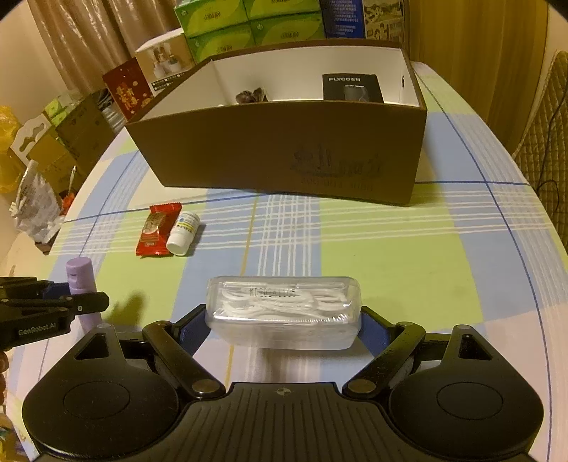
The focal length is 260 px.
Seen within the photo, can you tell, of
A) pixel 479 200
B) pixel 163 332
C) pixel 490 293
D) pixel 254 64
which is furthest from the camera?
pixel 254 64

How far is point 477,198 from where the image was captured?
0.807ft

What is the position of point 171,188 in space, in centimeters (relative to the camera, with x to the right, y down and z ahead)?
(-16.0, -8.4, 35.6)

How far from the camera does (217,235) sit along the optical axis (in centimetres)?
28.9

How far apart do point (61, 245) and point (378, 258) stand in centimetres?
49.5

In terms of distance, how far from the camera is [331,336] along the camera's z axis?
0.115 metres

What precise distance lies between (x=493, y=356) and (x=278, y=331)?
0.087m

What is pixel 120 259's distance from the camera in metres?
0.301

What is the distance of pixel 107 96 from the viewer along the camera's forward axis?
41.05 inches

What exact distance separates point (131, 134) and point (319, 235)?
264 mm

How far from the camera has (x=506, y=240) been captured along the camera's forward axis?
0.208 meters

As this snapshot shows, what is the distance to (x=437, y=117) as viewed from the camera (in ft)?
1.112

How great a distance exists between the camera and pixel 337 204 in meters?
0.280

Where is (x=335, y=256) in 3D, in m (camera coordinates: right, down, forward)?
(0.050, 0.009, 0.246)

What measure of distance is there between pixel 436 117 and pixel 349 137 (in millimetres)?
259

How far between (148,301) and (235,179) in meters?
0.172

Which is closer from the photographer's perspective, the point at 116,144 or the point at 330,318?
the point at 330,318

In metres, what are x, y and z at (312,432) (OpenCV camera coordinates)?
(0.006, 0.037, 0.043)

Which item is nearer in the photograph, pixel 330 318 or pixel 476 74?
pixel 330 318

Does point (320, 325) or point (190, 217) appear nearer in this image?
point (320, 325)

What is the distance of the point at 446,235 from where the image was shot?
0.231m

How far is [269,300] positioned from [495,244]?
24.8cm

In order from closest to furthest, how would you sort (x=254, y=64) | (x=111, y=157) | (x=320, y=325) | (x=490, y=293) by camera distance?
(x=320, y=325)
(x=490, y=293)
(x=254, y=64)
(x=111, y=157)
